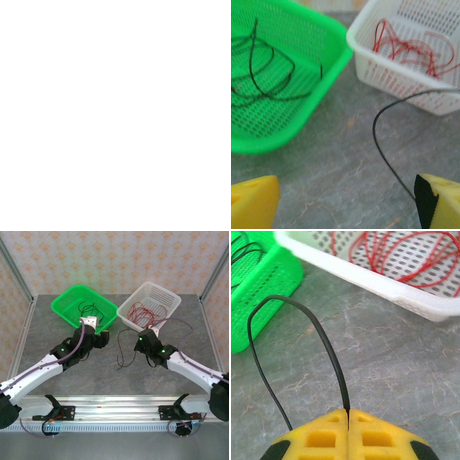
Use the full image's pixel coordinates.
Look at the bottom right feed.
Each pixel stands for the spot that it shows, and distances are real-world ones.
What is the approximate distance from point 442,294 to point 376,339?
0.101 m

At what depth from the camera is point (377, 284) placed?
6.66 inches

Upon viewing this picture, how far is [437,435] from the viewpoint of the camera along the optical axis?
20.3cm

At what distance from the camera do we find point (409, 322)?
0.256m

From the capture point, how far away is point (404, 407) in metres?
0.224

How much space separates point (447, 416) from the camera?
20.6cm

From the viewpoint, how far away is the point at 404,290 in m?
0.157

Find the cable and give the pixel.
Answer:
[329, 352]

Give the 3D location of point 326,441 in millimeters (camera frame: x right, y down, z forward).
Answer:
(-7, 36, 72)

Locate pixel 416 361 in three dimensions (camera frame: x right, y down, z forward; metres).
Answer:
(0.087, 0.020, 0.236)

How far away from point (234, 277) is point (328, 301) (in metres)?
0.243

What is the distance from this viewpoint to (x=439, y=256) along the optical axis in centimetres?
26.4

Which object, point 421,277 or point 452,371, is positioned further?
point 421,277

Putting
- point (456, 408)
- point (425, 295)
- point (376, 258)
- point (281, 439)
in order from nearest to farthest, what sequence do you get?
point (281, 439)
point (425, 295)
point (456, 408)
point (376, 258)

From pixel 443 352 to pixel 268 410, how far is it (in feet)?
0.824

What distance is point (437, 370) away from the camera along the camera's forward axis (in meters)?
0.225

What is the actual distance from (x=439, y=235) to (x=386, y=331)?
0.529 ft

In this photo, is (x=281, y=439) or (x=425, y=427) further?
(x=425, y=427)
